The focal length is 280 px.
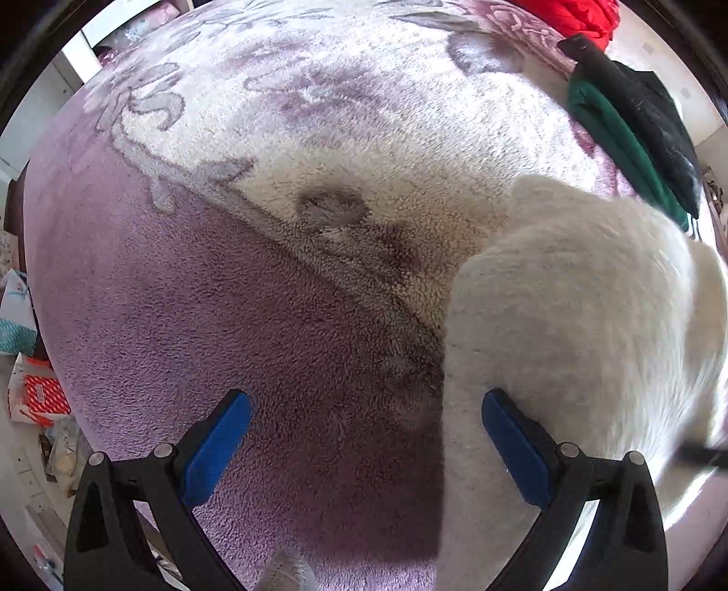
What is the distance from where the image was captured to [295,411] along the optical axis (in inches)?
6.21

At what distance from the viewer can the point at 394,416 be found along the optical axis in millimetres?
164

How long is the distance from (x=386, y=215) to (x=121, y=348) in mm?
214

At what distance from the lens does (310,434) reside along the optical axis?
0.157 m

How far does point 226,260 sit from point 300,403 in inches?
4.01

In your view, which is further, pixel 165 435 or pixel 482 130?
pixel 482 130

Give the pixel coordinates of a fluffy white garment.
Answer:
(582, 328)

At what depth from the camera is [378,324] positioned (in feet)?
0.555

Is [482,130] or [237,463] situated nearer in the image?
[237,463]

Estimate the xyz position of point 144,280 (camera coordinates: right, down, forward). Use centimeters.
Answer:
(-15.7, -2.2, 15.8)

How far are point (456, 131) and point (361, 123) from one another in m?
0.083

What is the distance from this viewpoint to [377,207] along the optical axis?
0.180m

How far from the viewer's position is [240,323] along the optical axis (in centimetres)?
16.2

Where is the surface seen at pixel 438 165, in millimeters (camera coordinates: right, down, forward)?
(58, -112, 192)

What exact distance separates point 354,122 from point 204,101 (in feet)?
0.520

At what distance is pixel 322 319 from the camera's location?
0.168 m

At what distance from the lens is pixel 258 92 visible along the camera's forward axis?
0.194 metres
